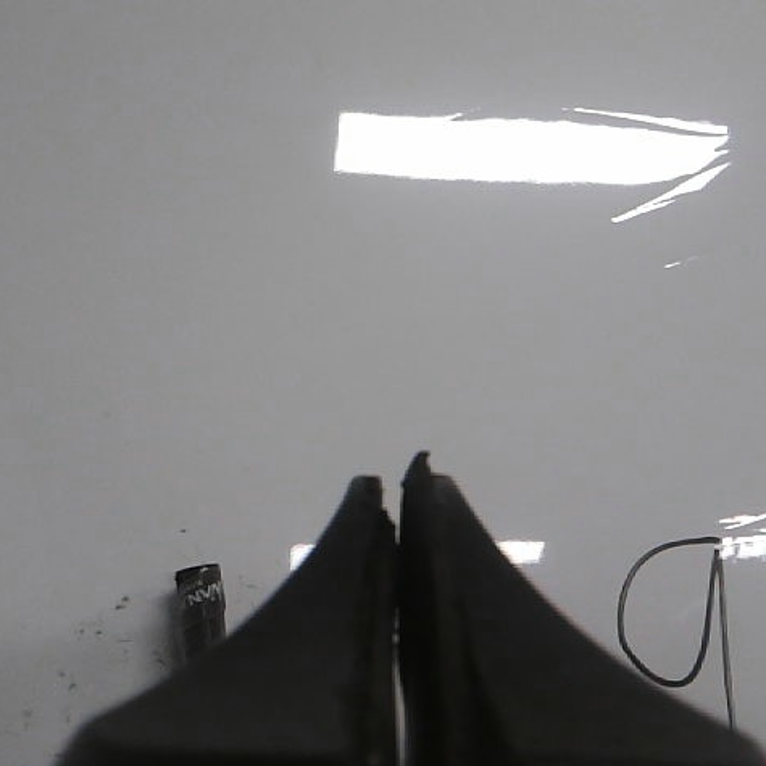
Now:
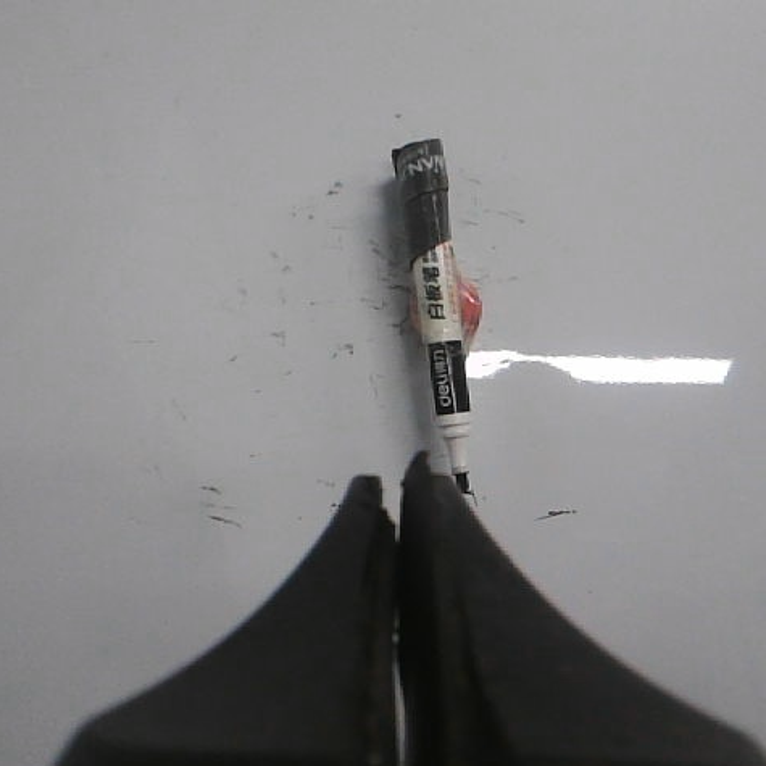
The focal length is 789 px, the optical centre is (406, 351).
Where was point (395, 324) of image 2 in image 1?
hidden
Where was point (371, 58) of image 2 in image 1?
[160, 481]
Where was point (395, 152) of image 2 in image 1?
[178, 576]
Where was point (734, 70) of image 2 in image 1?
[461, 478]
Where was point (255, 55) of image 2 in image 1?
[52, 483]
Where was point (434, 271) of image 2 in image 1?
hidden
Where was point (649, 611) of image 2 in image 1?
out of view
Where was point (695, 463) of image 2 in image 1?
out of view
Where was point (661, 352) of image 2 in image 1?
hidden
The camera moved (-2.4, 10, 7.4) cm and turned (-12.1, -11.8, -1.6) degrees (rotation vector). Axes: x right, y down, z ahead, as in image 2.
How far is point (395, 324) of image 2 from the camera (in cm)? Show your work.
Same point in image 1: hidden, so can't triangulate
Estimated depth ≈ 32.7 cm
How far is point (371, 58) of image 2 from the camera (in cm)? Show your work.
Same point in image 1: (160, 481)
Lens distortion: small
Without the rotation = (160, 481) rotated by (12.1, 11.8, 1.6) degrees = (331, 306)
Disparity in y = 306 - 58 = 248 px
Pixels from centre = 306 - 351 = -45 px
Depth = (focal length × move down - pixels from centre × move ahead) / disparity = (789 × 10 - (-45) × 7.4) / 248 = (7890 - (-333)) / 248 = 8223 / 248 = 33.2 cm
